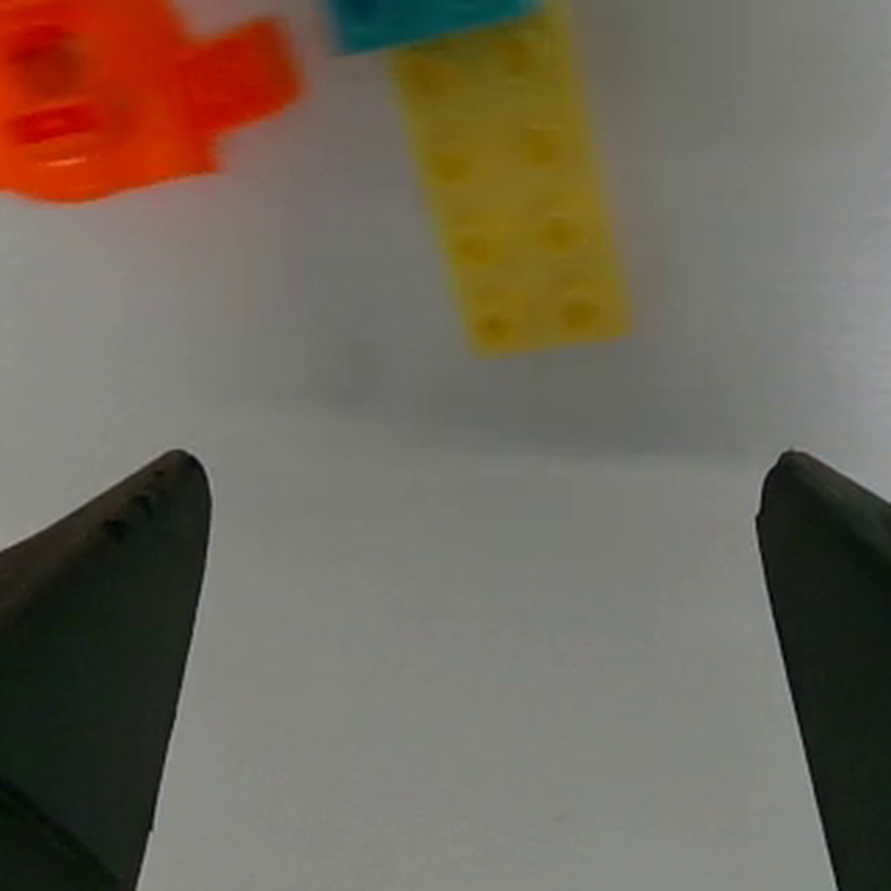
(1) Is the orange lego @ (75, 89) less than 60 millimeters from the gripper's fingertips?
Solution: nope
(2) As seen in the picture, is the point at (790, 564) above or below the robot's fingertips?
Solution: below
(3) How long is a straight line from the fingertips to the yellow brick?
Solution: 70 millimeters
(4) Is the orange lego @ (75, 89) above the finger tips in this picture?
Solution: yep
